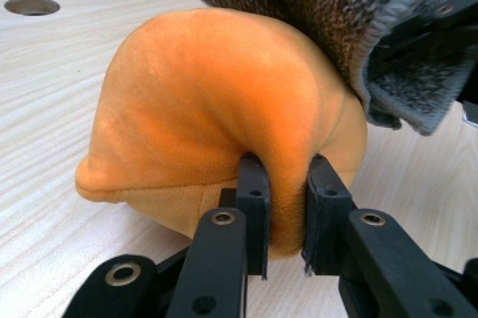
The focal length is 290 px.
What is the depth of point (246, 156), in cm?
9.6
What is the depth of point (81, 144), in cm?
19.6
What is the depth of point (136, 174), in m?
0.102
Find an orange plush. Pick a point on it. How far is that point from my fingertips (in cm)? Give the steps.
Where the fingertips would meet: at (280, 178), depth ≈ 11.4 cm
Orange plush: at (225, 88), depth ≈ 8.3 cm
Ahead = object depth − fingertip depth = 8.3 − 11.4 = -3.1 cm
Right of the fingertips ≈ -1.8 cm
Down from the fingertips ≈ -2.8 cm
Total distance = √(ahead² + right² + down²) = √((-3.1)² + (-1.8)² + (-2.8)²) = 4.5 cm
